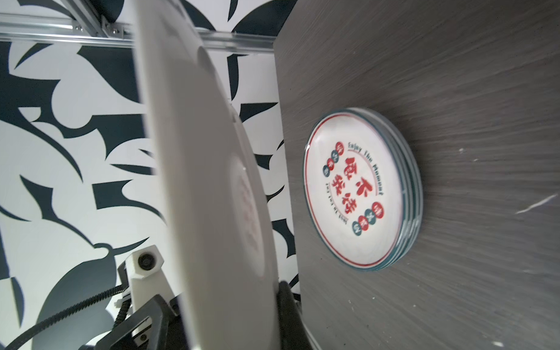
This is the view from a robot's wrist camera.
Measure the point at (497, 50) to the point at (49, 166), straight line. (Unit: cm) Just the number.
71.4
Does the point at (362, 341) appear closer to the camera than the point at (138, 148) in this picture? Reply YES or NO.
YES
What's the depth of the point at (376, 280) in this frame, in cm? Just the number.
30.2
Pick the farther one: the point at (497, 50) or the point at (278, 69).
point at (278, 69)
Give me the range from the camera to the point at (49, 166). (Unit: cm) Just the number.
41.4
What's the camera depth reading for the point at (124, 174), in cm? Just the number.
46.7
